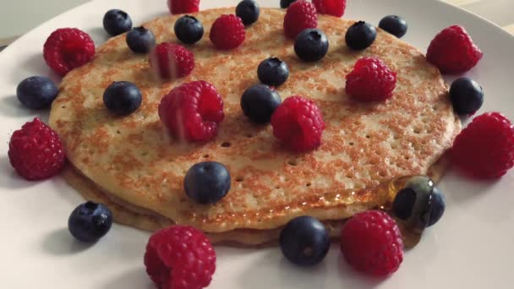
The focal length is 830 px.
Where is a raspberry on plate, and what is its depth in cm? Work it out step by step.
Pixel: (485, 146)
Edges: (467, 173), (505, 117)
Span in the image = sqrt((505 - 467)^2 + (173 - 117)^2) = 68 px
Real span ≈ 2.3 cm
Depth = focal length * real span / span in the image = 830 * 2.3 / 68 = 28.1 cm
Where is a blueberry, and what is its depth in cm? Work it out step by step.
Pixel: (304, 241)
Edges: (287, 224), (322, 259)
Span in the image = sqrt((322 - 287)^2 + (259 - 224)^2) = 49 px
Real span ≈ 1.5 cm
Depth = focal length * real span / span in the image = 830 * 1.5 / 49 = 25.4 cm
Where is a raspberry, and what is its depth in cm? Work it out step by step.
Pixel: (372, 243)
Edges: (353, 215), (392, 272)
Span in the image = sqrt((392 - 353)^2 + (272 - 215)^2) = 69 px
Real span ≈ 2.0 cm
Depth = focal length * real span / span in the image = 830 * 2.0 / 69 = 24.1 cm
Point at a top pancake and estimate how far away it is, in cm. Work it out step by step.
Pixel: (246, 144)
Edges: (57, 130), (459, 123)
Span in the image = sqrt((459 - 57)^2 + (130 - 123)^2) = 402 px
Real span ≈ 14.2 cm
Depth = focal length * real span / span in the image = 830 * 14.2 / 402 = 29.3 cm
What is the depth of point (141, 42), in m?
0.336
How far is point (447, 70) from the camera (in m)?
0.335
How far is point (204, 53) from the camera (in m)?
0.341
